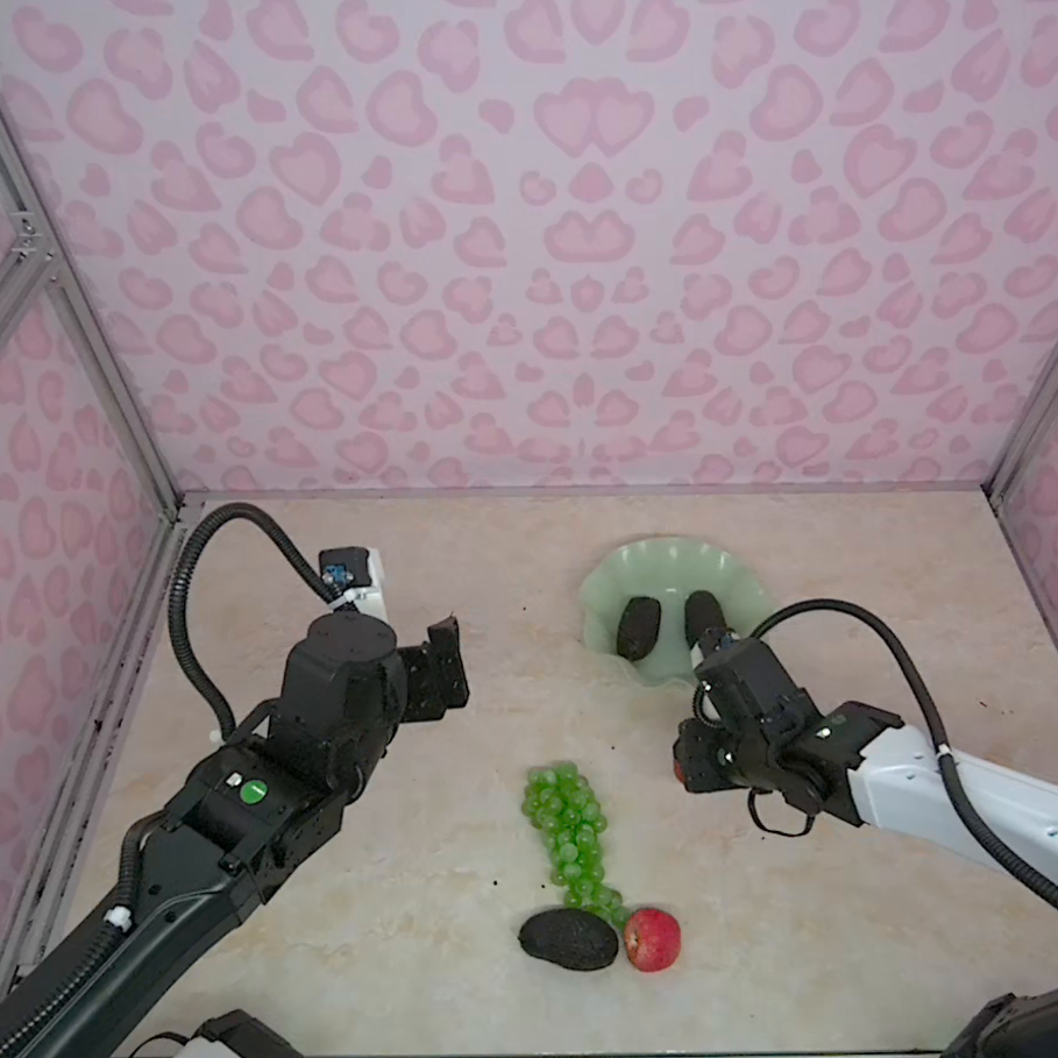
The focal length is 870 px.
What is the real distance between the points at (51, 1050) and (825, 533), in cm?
103.9
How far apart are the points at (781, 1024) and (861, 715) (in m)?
0.352
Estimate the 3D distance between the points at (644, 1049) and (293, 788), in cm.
46.8
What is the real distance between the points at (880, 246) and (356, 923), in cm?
92.7
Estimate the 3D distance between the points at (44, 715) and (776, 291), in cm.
98.3
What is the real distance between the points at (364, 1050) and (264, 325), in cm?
80.5
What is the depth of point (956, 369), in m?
1.116
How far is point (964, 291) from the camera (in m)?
1.031
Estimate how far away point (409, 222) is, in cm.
96.8
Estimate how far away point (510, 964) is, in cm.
83.5
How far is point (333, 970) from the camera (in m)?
0.837
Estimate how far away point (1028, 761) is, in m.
0.968
